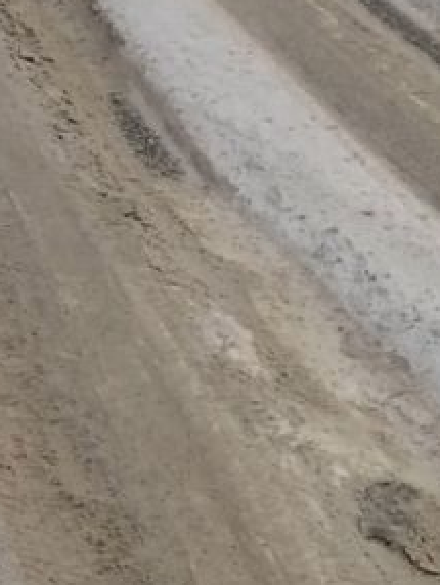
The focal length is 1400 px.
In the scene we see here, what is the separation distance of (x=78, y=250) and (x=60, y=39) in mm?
2127

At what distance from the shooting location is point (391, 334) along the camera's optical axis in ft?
15.3

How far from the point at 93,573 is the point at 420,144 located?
2969 millimetres

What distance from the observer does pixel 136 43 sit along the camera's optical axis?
6.83 m

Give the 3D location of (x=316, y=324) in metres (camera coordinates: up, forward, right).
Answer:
(-0.10, 4.71, 0.32)

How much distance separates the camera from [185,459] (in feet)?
13.2

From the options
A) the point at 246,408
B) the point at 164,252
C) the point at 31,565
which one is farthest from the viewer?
the point at 164,252

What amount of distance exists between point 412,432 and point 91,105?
2.63 metres

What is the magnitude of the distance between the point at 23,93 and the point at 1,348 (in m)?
2.10

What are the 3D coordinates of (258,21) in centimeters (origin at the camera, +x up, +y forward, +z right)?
(140, 717, 20)

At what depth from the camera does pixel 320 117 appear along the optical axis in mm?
6124

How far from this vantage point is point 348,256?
16.7ft

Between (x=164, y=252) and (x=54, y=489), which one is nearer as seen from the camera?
(x=54, y=489)

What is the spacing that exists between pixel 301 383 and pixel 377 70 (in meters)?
2.72

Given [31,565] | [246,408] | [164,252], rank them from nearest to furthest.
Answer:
[31,565], [246,408], [164,252]

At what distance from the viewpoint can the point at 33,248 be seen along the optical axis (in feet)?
16.6

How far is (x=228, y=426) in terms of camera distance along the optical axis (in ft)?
13.7

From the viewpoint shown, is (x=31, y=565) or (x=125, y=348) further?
(x=125, y=348)

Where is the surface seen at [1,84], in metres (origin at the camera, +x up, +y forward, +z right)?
(0.95, 6.35, -1.00)

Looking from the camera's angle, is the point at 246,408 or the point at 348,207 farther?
the point at 348,207

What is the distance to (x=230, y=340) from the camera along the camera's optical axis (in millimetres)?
4593

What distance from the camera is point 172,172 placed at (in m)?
5.67

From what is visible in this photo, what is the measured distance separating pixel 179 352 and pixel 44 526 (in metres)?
0.93
